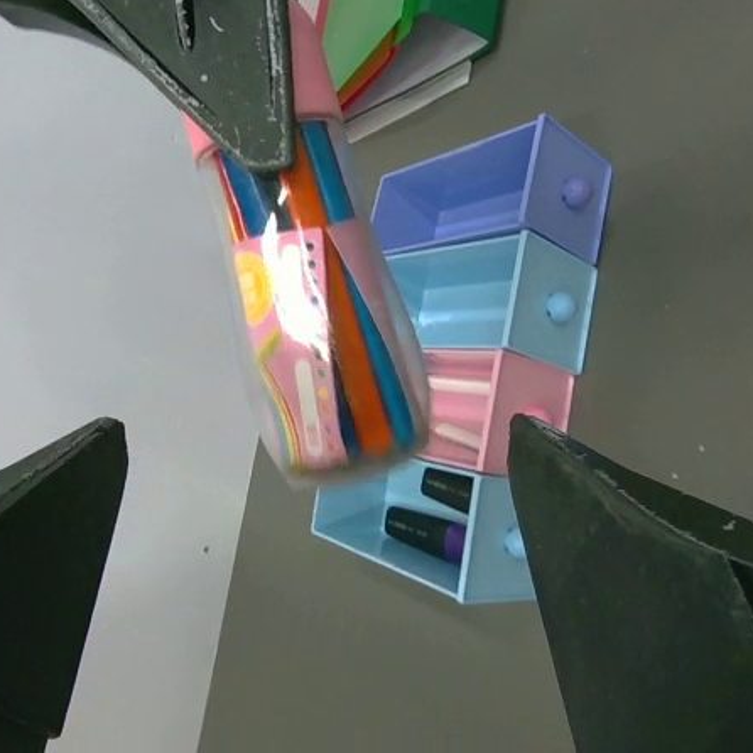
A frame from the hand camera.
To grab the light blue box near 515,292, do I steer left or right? Easy: right.
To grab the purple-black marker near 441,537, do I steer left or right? Easy: right.
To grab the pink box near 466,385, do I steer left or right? Easy: right.
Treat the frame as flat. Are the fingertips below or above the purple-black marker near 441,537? In the frame, the fingertips are above the purple-black marker near 441,537.
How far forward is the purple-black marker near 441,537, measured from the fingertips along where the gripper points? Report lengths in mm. That'd be 122 millimetres.
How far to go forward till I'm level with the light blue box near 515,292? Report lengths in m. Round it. Something like 0.20 metres.
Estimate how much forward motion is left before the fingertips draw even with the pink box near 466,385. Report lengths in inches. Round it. 9 inches or so.
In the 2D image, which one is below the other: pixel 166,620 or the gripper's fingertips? Pixel 166,620 appears below the gripper's fingertips in the 2D image.
